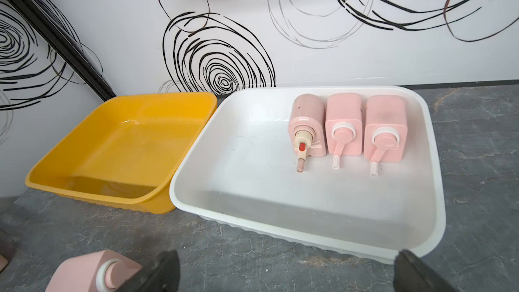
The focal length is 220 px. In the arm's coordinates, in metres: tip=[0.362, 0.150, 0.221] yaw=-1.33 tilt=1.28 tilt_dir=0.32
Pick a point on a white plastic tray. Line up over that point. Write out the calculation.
White plastic tray: pixel (342, 210)
Going straight down, the gripper lands: below the image
Error right in the image ≈ 0.027 m
Error up in the image ≈ 0.128 m
Image right, in the arm's axes = (cos(yaw), sin(yaw)) = (cos(-1.33), sin(-1.33)) = (0.238, -0.971)
Image up, in the arm's axes = (-sin(yaw), cos(yaw)) = (0.971, 0.238)
Move = error right × image right + error up × image up = 0.027 × (0.238, -0.971) + 0.128 × (0.971, 0.238) = (0.131, 0.004) m
Target = tip + move = (0.362, 0.150) + (0.131, 0.004) = (0.493, 0.154) m
Distance to move = √(0.131² + 0.004²) = 0.131 m
Lined up to begin with (within 0.02 m)? 0.131 ≥ 0.02, so no
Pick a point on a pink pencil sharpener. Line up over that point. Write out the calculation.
Pink pencil sharpener: pixel (306, 128)
Going straight down, the gripper lands: below the image
Error right in the image ≈ -0.004 m
Error up in the image ≈ 0.212 m
Image right, in the arm's axes = (cos(yaw), sin(yaw)) = (cos(-1.33), sin(-1.33)) = (0.238, -0.971)
Image up, in the arm's axes = (-sin(yaw), cos(yaw)) = (0.971, 0.238)
Move = error right × image right + error up × image up = -0.004 × (0.238, -0.971) + 0.212 × (0.971, 0.238) = (0.205, 0.054) m
Target = tip + move = (0.362, 0.150) + (0.205, 0.054) = (0.567, 0.204) m
Distance to move = √(0.205² + 0.054²) = 0.212 m
Lined up to begin with (within 0.02 m)? 0.212 ≥ 0.02, so no
